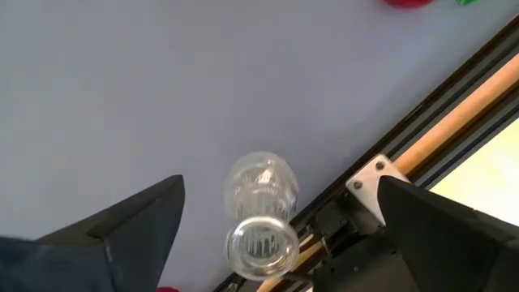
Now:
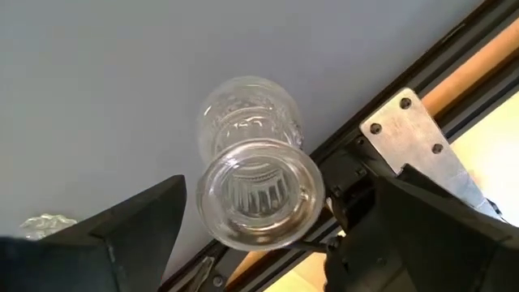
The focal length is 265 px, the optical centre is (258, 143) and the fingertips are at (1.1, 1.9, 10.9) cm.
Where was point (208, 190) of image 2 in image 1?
[232, 243]
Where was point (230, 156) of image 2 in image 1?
[245, 220]
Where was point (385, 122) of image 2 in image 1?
[365, 180]
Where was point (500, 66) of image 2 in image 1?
[457, 134]
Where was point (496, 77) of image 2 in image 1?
[454, 143]
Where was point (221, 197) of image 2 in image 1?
[240, 247]
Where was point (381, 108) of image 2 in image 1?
[361, 169]
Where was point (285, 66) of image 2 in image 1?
[288, 138]
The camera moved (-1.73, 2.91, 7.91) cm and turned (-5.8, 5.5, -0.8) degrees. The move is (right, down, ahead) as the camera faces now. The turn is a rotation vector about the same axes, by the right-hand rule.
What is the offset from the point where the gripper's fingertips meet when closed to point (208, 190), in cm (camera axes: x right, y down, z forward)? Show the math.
In image 1: (232, 243)
Lens distortion: small, but the point shifts too little to triangulate reliably
Depth by eye ≈ 10.1 cm
Right of the camera = (x - centre x) * depth / focal length = (208 - 258) * 10.1 / 265 = -1.9 cm
Down from the camera = (y - centre y) * depth / focal length = (190 - 143) * 10.1 / 265 = 1.8 cm
From the fingertips = (right, down, depth) - fingertips = (-1.9, 1.8, 10.1) - (1.1, 1.9, 10.9) = (-3.0, -0.1, -0.8) cm
Between the fingers? maybe
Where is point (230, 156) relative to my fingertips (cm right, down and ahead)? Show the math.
In image 1: (245, 220)
Lens distortion: small
Without the rotation = (245, 220) rotated by (5.8, -5.5, 0.8) degrees = (219, 192)
Disparity in y = 192 - 156 = 36 px
Pixels from centre = 192 - 143 = 49 px
Depth = (focal length * move down - pixels from centre * move ahead) / disparity = (265 * 2.91 - 49 * 7.91) / 36 = (771.15 - 387.59) / 36 = 383.56 / 36 = 10.7 cm
Right of the camera = (x - centre x) * depth / focal length = (230 - 258) * 10.7 / 265 = -1.1 cm
Down from the camera = (y - centre y) * depth / focal length = (156 - 143) * 10.7 / 265 = 0.5 cm
From the fingertips = (right, down, depth) - fingertips = (-1.1, 0.5, 10.7) - (1.1, 1.9, 10.9) = (-2.2, -1.4, -0.2) cm
Between the fingers? maybe
